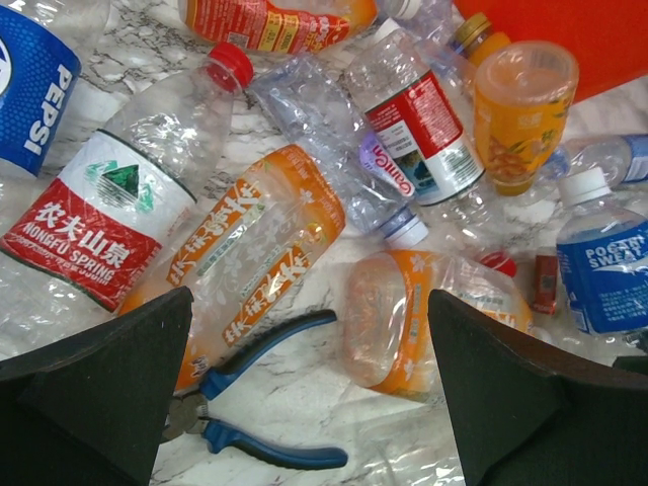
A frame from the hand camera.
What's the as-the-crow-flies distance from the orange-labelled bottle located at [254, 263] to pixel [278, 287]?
2.9 centimeters

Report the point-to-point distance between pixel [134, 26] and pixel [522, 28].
34.9 centimeters

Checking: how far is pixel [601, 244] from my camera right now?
29.9 centimeters

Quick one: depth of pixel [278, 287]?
28.0 centimeters

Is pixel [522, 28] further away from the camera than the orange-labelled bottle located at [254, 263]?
yes

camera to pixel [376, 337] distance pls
25.9 centimeters

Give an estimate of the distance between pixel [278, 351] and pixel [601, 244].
25.9 centimeters

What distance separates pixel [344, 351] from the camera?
28.7 centimeters

